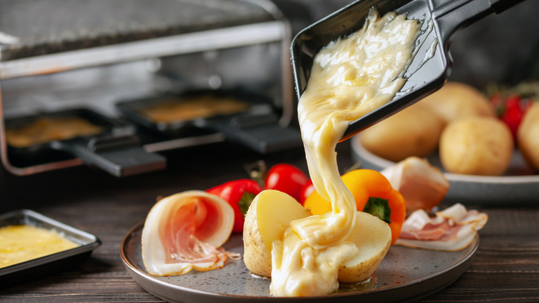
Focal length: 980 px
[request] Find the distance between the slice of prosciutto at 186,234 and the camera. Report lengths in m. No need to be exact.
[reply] It's about 0.65 metres away.
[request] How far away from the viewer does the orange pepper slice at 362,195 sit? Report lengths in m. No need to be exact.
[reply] Estimated at 0.63 metres.
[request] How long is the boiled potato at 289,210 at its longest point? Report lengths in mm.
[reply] 87 millimetres, roughly.
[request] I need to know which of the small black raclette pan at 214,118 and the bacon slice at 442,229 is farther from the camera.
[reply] The small black raclette pan is more distant.
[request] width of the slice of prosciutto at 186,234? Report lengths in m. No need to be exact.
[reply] Something like 0.06 metres.
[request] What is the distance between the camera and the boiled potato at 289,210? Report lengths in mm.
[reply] 600 millimetres, roughly.
